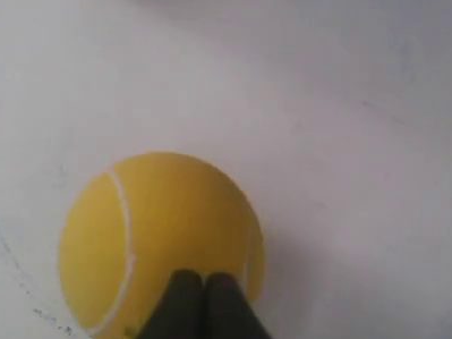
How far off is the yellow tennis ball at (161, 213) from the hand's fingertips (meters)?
0.024
